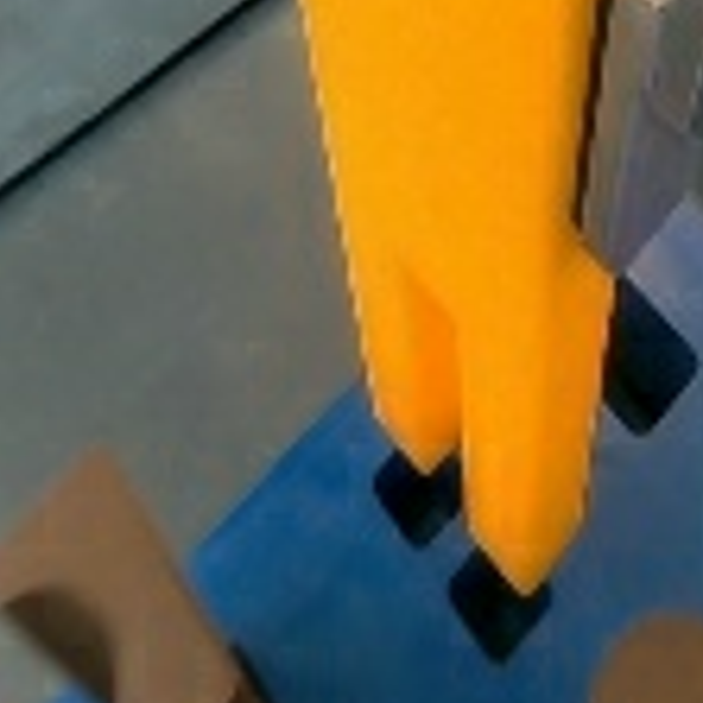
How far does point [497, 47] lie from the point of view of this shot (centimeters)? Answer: That's 11.9 centimeters.
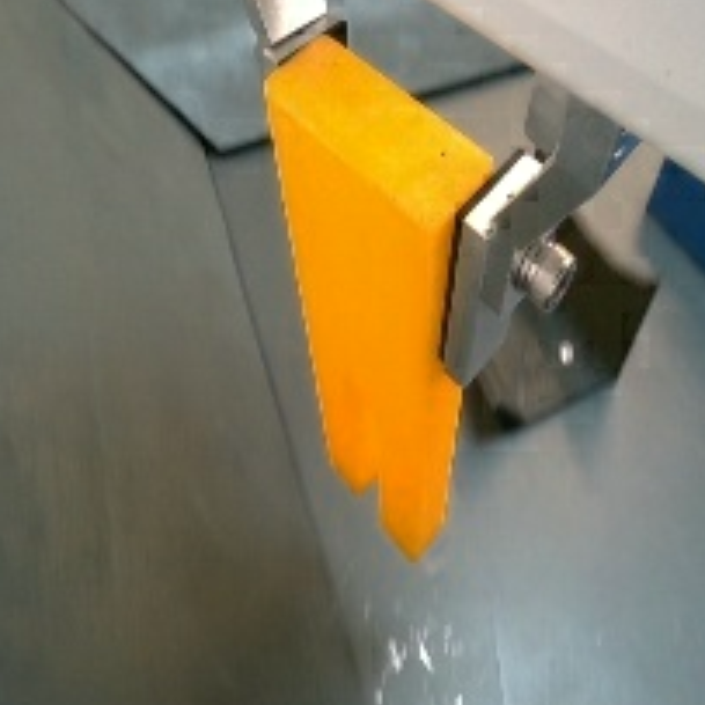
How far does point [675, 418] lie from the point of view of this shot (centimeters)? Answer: That's 35.4 centimeters.
